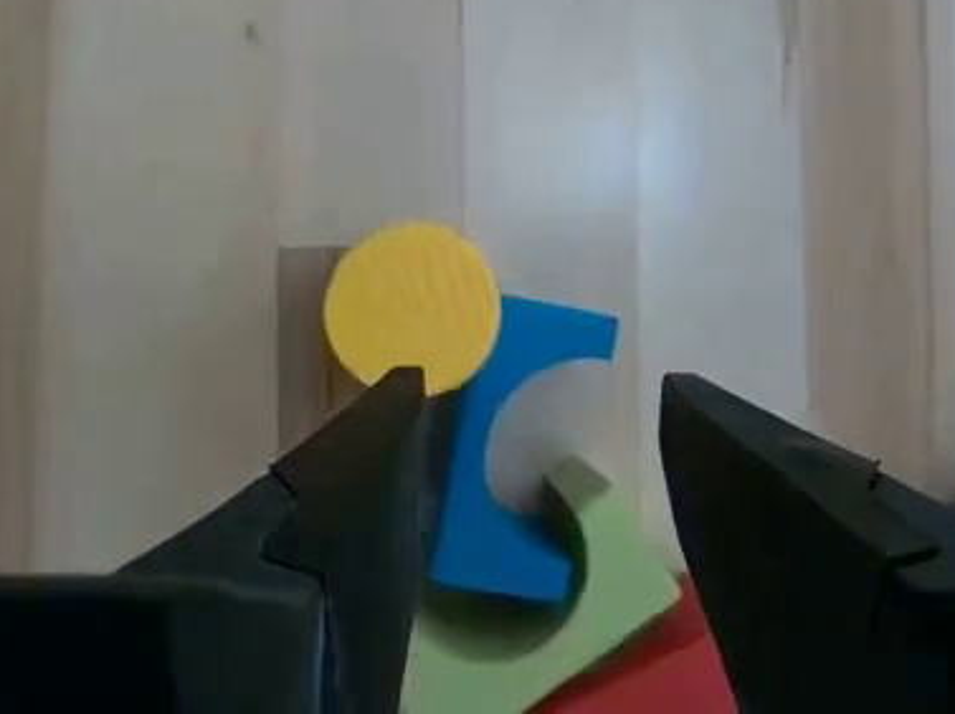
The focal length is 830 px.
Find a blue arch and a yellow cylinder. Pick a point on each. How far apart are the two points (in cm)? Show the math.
Blue arch: at (477, 474), depth ≈ 16.7 cm
Yellow cylinder: at (409, 305), depth ≈ 13.6 cm
Offset across the image ≈ 3.8 cm
Depth offset = 16.7 − 13.6 = 3.1 cm
Distance = √(offset across the image² + depth offset²) = √(3.8² + 3.1²) = 4.9 cm
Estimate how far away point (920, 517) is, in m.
0.07
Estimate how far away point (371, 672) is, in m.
0.07
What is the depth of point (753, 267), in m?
0.21
